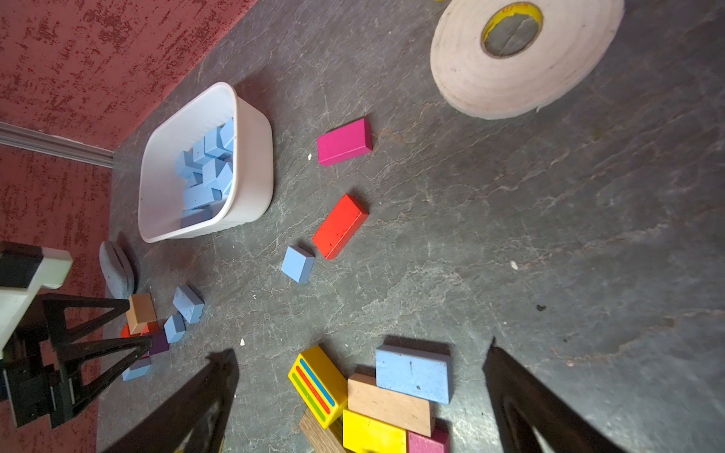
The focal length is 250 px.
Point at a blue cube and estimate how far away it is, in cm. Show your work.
Pixel: (298, 261)
Opposite edges: (293, 279), (302, 249)
Apparent size = √((302 − 293)² + (279 − 249)²) = 31 px
True size ≈ 3.3 cm
Depth = focal length × true size ÷ apparent size = 250 × 3.3 ÷ 31 = 26.6 cm
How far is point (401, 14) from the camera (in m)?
0.260
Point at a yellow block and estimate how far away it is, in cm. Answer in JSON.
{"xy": [368, 436], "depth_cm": 21.5}
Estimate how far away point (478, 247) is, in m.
0.201
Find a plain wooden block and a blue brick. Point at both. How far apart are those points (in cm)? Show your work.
Plain wooden block: pixel (389, 406), depth ≈ 20.9 cm
Blue brick: pixel (411, 372), depth ≈ 20.2 cm
Gap across the image ≈ 3.5 cm
Depth gap = 20.9 − 20.2 = 0.7 cm
Total distance = √(gap across the image² + depth gap²) = √(3.5² + 0.7²) = 3.6 cm
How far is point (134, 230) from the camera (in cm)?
55.4
